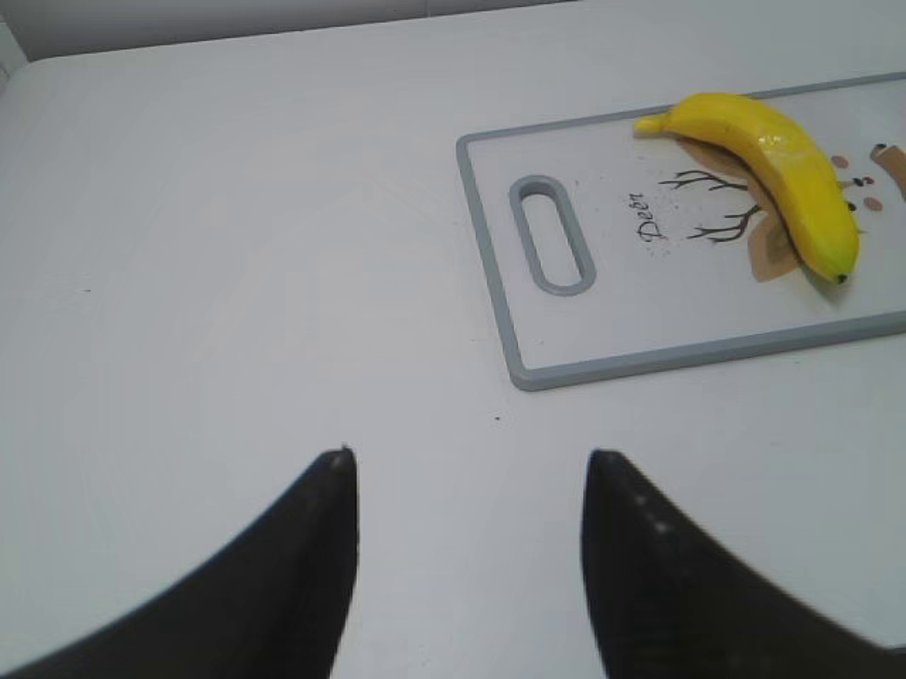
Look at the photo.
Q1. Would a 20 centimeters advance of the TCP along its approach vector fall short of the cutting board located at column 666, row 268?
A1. yes

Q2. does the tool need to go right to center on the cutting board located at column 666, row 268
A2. yes

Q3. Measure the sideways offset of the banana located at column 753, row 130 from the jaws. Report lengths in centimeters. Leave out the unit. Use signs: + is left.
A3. -19.3

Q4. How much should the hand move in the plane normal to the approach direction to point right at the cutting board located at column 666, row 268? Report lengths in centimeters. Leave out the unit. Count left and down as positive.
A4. -12.7, 5.0

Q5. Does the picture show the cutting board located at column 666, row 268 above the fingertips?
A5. yes

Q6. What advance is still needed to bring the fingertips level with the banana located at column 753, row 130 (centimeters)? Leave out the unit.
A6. 38.0

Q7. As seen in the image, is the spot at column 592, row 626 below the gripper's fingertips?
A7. yes

